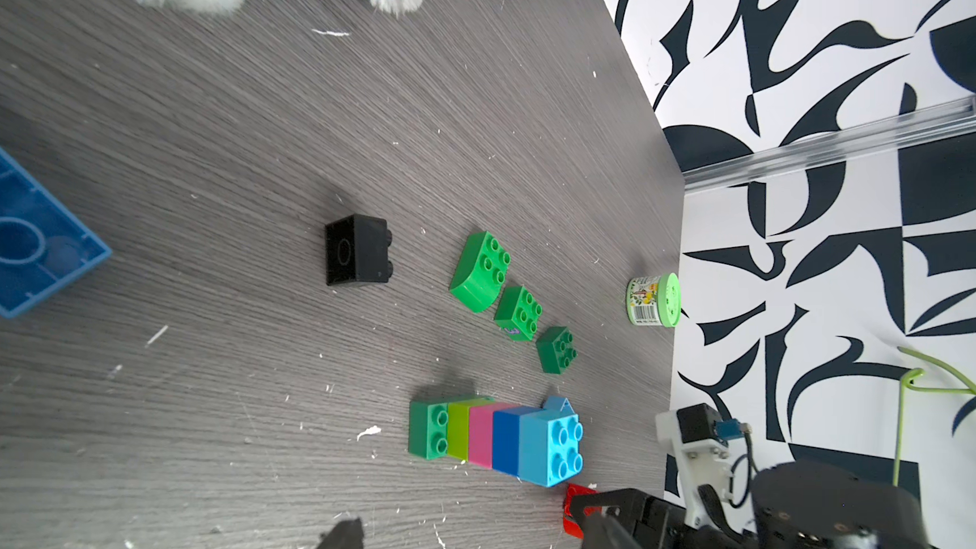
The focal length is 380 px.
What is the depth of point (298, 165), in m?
0.20
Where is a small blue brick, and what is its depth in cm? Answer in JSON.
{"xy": [506, 418], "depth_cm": 21.5}
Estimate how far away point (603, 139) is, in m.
0.48
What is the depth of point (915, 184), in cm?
59.5
